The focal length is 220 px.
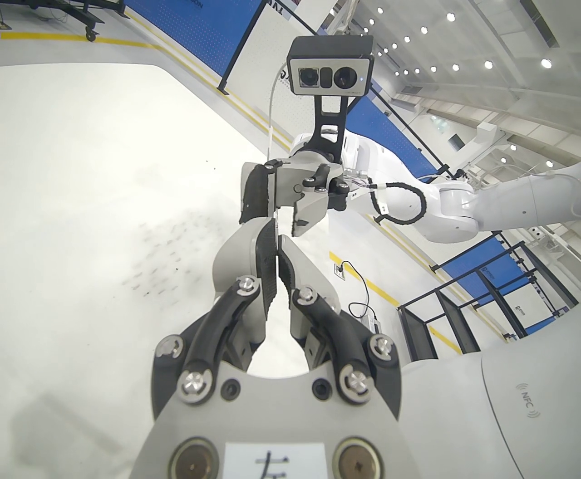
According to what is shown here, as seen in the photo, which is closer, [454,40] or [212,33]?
[212,33]

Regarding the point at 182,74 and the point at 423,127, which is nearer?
the point at 182,74

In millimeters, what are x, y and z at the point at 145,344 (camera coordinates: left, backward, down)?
(119, -182, 90)

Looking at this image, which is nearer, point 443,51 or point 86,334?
point 86,334

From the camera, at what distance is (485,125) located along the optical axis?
4.869 meters

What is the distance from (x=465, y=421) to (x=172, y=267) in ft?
1.300

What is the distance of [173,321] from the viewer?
0.678 ft

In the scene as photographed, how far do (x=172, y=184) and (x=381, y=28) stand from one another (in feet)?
27.730

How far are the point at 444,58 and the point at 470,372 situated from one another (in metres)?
7.987

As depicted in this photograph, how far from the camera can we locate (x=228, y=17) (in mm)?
2268

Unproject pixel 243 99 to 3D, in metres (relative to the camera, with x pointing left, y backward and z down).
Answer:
(0.526, -2.804, -1.866)

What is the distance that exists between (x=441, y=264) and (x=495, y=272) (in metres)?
0.986

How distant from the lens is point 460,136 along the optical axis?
210.14 inches

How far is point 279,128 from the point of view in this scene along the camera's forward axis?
3.009 m

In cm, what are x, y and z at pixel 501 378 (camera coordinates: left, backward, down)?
(-27.4, -24.5, 17.2)

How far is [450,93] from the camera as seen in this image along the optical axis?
5.789m

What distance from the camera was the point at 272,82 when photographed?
2644 mm

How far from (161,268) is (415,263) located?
185.06 inches

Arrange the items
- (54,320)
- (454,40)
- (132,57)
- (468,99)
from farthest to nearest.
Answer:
(468,99) → (454,40) → (132,57) → (54,320)

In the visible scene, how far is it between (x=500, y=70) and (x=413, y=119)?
2.109 meters

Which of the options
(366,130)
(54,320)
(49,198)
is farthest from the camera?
(366,130)

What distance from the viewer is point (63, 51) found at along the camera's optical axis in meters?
1.345

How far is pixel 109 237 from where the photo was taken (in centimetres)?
21.0
